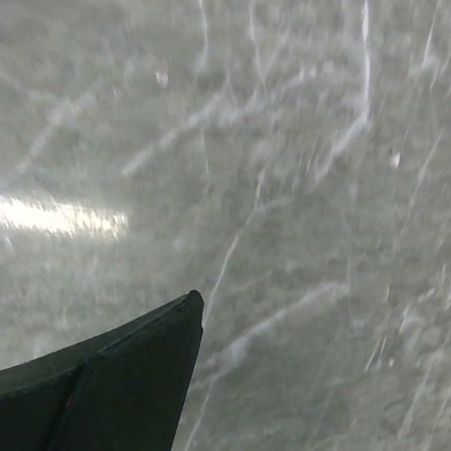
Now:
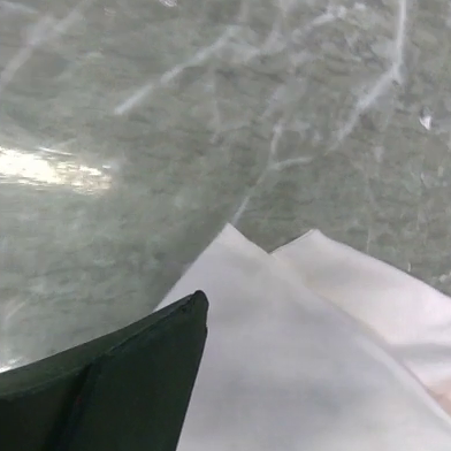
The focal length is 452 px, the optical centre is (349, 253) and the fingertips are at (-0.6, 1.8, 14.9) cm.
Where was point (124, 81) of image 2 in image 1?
[129, 147]
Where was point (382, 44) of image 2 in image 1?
[350, 96]
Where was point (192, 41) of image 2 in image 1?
[185, 110]
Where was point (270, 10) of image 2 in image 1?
[250, 79]
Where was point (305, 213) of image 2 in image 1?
[289, 247]
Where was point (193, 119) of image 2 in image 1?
[188, 174]
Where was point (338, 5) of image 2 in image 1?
[309, 67]
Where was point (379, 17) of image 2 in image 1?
[346, 74]
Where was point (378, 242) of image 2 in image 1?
[357, 269]
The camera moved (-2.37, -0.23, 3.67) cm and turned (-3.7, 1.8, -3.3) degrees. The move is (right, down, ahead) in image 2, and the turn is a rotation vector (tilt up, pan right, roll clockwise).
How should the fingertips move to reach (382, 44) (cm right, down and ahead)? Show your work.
In image 1: (350, 96)
Lens distortion: small
Without the rotation = (350, 96) rotated by (3.7, -1.8, 3.3) degrees = (346, 62)
Shift in x = 346 - 382 = -36 px
Pixels from centre = 346 - 349 = -3 px
Depth = (focal length * move right - pixels from centre * move ahead) / shift = (452 * (-2.37) - (-3) * 3.67) / (-36) = (-1071.24 - (-11.01)) / (-36) = -1060.23 / (-36) = 29.5 cm
Right of the camera = (x - centre x) * depth / focal length = (382 - 349) * 29.5 / 452 = 2.2 cm
Down from the camera = (y - centre y) * depth / focal length = (44 - 253) * 29.5 / 452 = -13.6 cm
From the fingertips = (right, down, depth) - fingertips = (2.2, -13.6, 29.5) - (-0.6, 1.8, 14.9) = (2.8, -15.4, 14.6) cm
Between the fingers? no
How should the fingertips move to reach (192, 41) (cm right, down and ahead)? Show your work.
In image 1: (185, 110)
Lens distortion: small
Without the rotation = (185, 110) rotated by (3.7, -1.8, 3.3) degrees = (174, 65)
Shift in y = 65 - 41 = 24 px
Pixels from centre = 65 - 253 = -188 px
Depth = (focal length * move down - pixels from centre * move ahead) / shift = (452 * (-0.23) - (-188) * 3.67) / 24 = (-103.96 - (-689.96)) / 24 = 586 / 24 = 24.4 cm
Right of the camera: about -8.5 cm
Down from the camera: about -11.6 cm
From the fingertips = (right, down, depth) - fingertips = (-8.5, -11.6, 24.4) - (-0.6, 1.8, 14.9) = (-7.9, -13.4, 9.5) cm
Between the fingers? no
